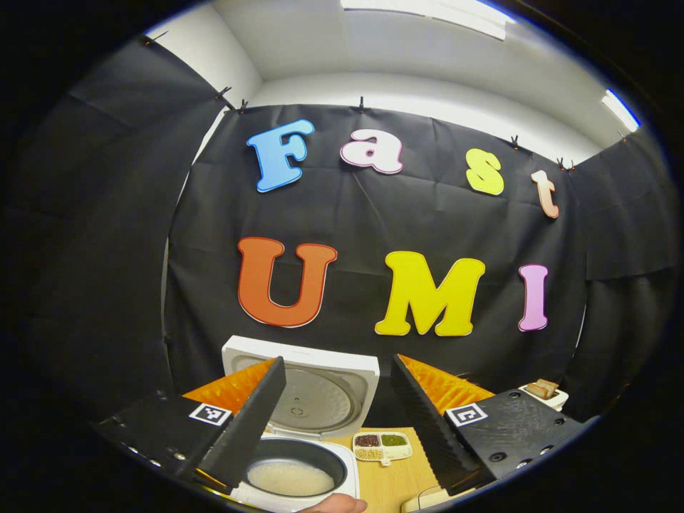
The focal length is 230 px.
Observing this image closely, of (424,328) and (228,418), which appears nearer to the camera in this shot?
(228,418)

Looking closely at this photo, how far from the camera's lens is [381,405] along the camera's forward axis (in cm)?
56.3

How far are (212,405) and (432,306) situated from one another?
65.1cm

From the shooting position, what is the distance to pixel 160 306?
1.810 ft

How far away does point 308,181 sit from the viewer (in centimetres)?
69.7

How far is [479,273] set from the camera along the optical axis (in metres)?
0.632

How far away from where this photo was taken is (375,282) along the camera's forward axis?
25.35 inches

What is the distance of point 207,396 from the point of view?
3.02 inches

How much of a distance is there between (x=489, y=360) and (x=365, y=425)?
0.490 m

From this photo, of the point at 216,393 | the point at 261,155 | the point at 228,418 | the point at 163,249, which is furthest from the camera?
the point at 261,155

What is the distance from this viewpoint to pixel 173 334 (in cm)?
57.5

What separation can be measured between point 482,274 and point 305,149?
0.760 metres

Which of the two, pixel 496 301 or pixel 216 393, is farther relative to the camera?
pixel 496 301

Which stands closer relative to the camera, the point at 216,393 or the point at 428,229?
the point at 216,393

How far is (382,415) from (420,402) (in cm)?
69.0

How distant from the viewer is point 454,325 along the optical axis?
0.612 meters

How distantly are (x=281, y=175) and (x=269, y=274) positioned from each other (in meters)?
0.366

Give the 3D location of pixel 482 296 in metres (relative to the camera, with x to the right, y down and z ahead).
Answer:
(0.456, 0.146, 0.628)

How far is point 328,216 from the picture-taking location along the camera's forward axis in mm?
675

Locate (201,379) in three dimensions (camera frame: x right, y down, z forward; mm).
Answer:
(-485, 471, 560)

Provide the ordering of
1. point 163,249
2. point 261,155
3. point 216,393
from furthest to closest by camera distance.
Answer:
point 261,155 > point 163,249 > point 216,393

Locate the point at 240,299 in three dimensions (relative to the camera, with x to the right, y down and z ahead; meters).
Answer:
(-0.303, 0.144, 0.621)

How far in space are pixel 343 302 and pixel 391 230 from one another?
0.277 metres
